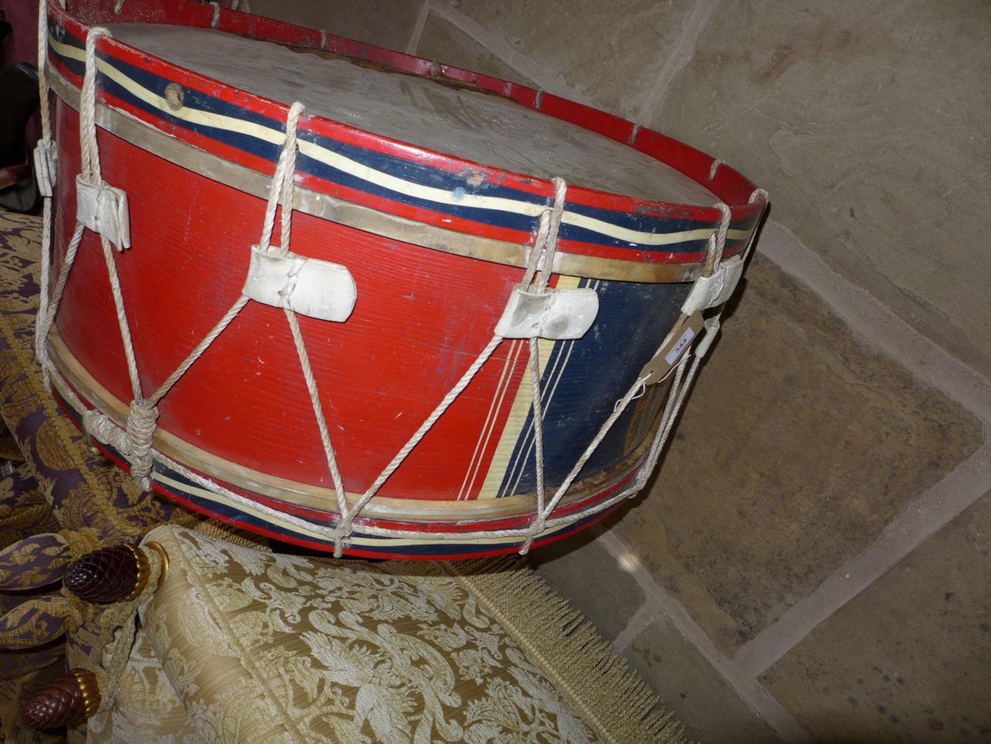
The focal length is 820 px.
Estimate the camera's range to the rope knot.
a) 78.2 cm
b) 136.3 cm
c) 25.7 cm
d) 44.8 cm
a)
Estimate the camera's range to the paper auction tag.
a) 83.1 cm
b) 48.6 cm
a)
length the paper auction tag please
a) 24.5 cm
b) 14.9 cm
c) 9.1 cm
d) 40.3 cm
c)
